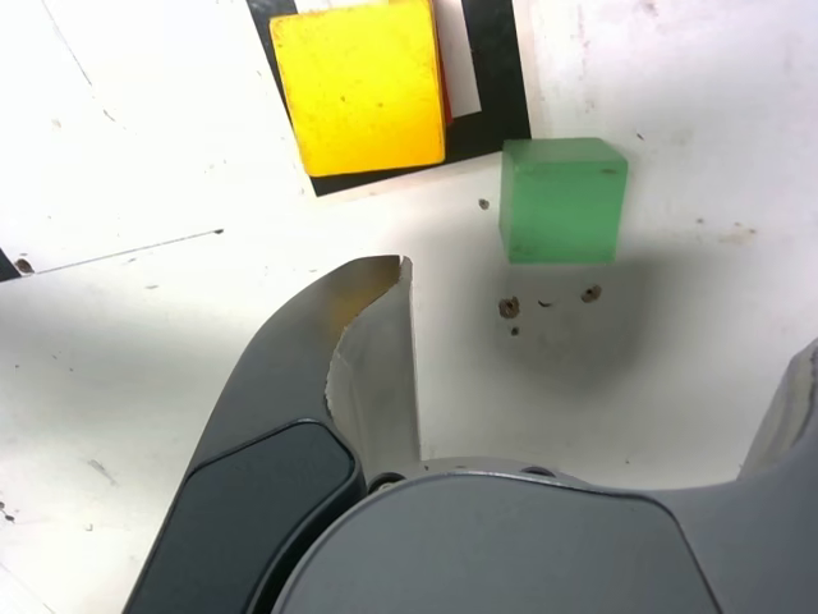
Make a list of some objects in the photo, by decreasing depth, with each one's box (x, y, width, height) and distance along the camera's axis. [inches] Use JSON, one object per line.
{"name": "green cube", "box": [500, 138, 128, 126], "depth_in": 7.1}
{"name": "yellow cube", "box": [270, 0, 175, 177], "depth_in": 5.0}

